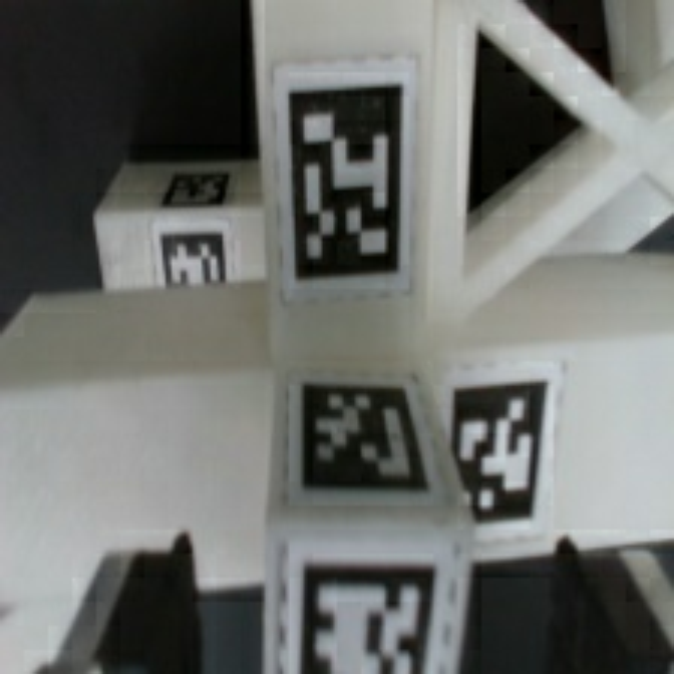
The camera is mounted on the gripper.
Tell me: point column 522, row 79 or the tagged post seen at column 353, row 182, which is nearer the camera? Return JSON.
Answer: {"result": "tagged post seen at column 353, row 182"}
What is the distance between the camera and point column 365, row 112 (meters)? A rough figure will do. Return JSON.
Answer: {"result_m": 0.09}
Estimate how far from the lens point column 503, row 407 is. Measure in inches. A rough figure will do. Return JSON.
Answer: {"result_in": 4}
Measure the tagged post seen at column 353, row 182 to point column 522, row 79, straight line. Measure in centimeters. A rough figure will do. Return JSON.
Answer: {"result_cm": 12}
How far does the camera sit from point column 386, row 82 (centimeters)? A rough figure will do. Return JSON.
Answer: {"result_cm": 8}
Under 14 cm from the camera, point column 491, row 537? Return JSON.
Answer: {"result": true}
